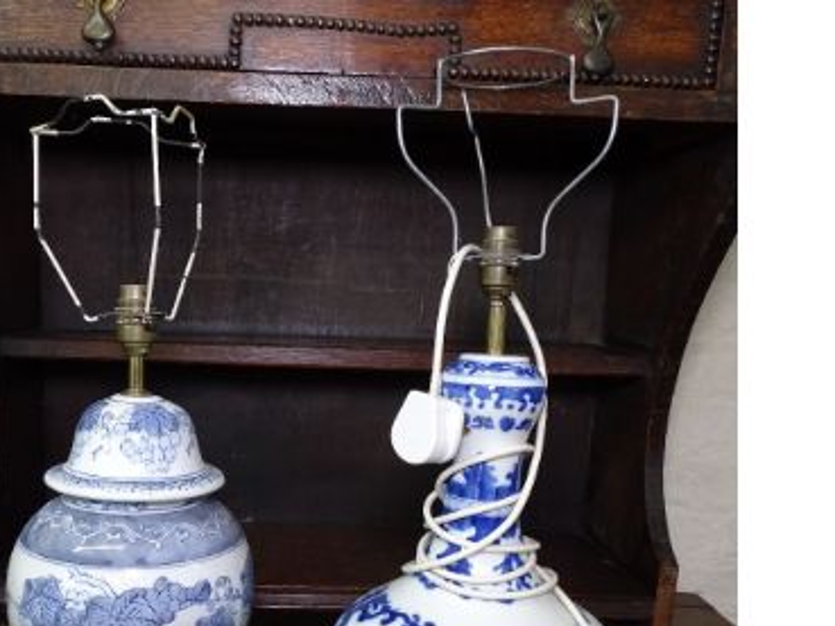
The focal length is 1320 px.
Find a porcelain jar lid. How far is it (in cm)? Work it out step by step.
Position in the image: (134, 455)
Endpoints: (48, 471), (222, 475)
Size in pixels = √((222 - 48)² + (475 - 471)²) = 174 px
Physical size ≈ 12.3 cm
Distance from the camera = focal length · physical size / size in pixels = 1320 · 12.3 / 174 = 93.3 cm
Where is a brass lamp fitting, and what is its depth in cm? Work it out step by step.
Position in the image: (498, 281)
Endpoints: (494, 353), (501, 227)
Size in pixels = √((501 - 494)² + (353 - 227)²) = 126 px
Physical size ≈ 9.1 cm
Distance from the camera = focal length · physical size / size in pixels = 1320 · 9.1 / 126 = 95.3 cm
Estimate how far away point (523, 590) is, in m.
0.937
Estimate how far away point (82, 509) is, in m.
0.930
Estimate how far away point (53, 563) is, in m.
0.910
